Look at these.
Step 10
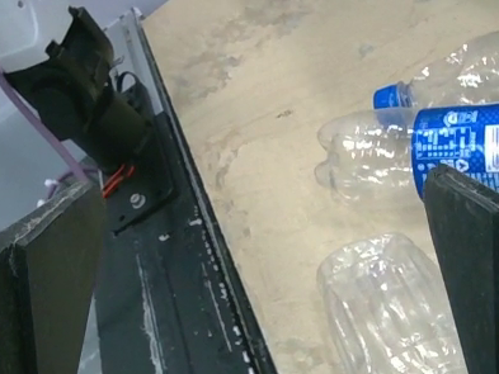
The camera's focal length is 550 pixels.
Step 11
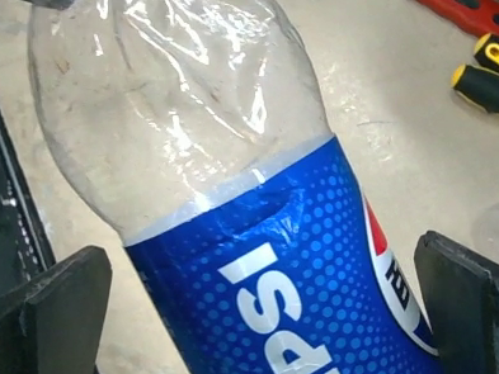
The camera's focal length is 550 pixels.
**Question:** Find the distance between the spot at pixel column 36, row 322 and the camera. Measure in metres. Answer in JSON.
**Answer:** {"estimate_m": 0.104}

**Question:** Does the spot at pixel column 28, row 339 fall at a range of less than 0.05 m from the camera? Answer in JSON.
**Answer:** {"estimate": false}

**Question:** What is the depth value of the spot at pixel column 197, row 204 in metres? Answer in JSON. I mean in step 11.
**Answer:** {"estimate_m": 0.115}

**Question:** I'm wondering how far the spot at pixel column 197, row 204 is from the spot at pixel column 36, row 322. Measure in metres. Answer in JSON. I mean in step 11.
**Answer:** {"estimate_m": 0.038}

